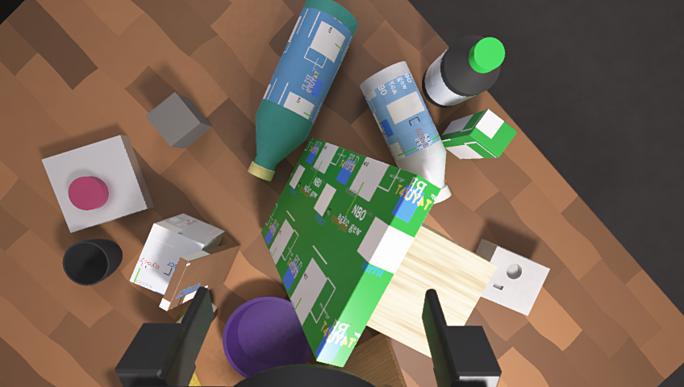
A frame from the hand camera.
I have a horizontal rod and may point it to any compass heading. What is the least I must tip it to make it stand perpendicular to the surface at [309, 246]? 21 deg.
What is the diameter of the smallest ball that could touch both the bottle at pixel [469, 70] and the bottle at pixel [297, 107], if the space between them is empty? 101 millimetres.
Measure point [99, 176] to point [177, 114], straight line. 134 millimetres.
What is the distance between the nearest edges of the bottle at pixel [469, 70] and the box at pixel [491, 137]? 19 millimetres.
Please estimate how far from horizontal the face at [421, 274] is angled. 0 deg.
